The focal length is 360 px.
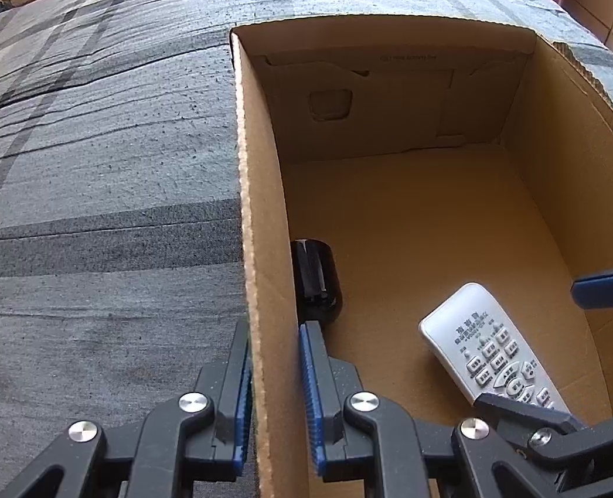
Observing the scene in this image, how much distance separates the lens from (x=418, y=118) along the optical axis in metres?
0.247

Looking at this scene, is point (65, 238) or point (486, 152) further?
point (486, 152)

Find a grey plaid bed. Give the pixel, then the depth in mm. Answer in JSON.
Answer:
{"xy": [44, 140], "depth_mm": 307}

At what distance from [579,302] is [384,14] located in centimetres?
19.4

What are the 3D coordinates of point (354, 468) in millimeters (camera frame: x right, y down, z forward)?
(12, 48, 69)

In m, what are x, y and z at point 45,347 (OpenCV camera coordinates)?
(-0.172, 0.068, 0.188)

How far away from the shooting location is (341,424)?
77 mm

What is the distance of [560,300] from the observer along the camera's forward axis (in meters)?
0.203

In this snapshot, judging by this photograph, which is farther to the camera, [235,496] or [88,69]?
[88,69]

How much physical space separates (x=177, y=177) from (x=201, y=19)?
1.057 ft

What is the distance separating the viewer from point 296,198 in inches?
9.78

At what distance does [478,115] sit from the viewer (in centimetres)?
25.0

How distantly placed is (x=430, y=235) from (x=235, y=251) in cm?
12.9

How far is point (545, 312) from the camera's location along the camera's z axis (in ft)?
0.654

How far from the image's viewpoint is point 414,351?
0.634ft

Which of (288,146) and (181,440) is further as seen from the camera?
(288,146)

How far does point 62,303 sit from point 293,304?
0.179 m

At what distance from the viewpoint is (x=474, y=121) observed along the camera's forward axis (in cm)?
25.5
